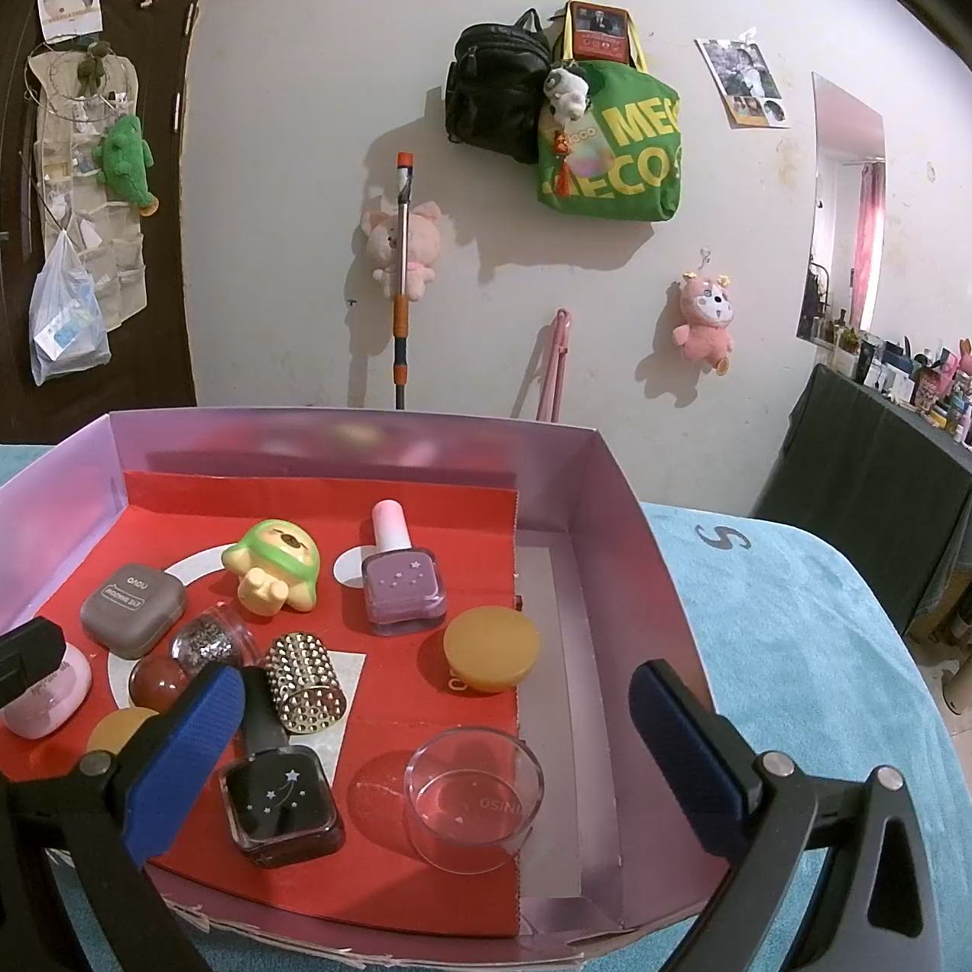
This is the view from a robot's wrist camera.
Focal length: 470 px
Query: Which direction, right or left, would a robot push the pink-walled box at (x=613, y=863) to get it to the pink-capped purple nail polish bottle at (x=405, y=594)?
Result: left
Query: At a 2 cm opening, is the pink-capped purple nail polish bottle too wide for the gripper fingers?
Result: Yes
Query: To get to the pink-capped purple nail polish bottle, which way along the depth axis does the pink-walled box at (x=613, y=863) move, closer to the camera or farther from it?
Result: farther
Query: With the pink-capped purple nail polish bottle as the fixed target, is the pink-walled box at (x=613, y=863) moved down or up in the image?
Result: up
